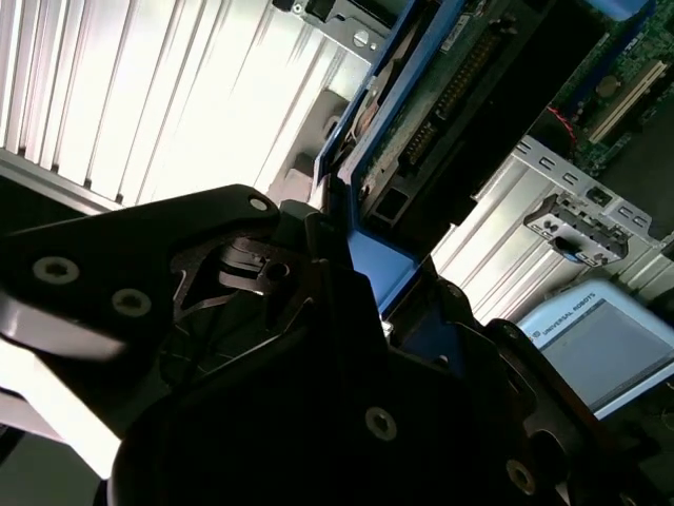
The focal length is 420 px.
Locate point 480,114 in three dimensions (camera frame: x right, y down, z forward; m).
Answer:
(0.040, -0.038, 0.116)

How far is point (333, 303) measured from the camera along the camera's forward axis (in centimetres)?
8.6

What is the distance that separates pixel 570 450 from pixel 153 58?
1.578 ft

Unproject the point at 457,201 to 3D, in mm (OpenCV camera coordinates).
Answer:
(37, -15, 128)

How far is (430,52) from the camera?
13.4 centimetres

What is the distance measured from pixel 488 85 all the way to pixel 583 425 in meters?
0.089

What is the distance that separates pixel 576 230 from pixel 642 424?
2.063m

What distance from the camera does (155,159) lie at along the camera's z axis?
48.6cm

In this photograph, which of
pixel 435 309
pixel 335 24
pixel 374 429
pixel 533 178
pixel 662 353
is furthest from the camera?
pixel 662 353

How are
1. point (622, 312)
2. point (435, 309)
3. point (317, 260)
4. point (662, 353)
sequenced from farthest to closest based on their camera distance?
1. point (662, 353)
2. point (622, 312)
3. point (435, 309)
4. point (317, 260)

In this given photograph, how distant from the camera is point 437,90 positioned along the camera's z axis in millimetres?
122

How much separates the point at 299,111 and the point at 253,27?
0.299ft

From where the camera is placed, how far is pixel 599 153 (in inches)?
17.26

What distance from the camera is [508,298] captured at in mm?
562

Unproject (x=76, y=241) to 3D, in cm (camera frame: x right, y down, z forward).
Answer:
(-4.6, -0.2, 7.4)

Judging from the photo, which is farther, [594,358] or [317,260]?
[594,358]

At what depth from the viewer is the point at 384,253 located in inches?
5.14

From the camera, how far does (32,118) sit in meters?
0.468

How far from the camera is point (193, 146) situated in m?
0.475

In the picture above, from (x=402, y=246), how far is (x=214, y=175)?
0.405 metres

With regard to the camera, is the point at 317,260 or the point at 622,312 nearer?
the point at 317,260

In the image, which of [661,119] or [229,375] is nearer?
[229,375]
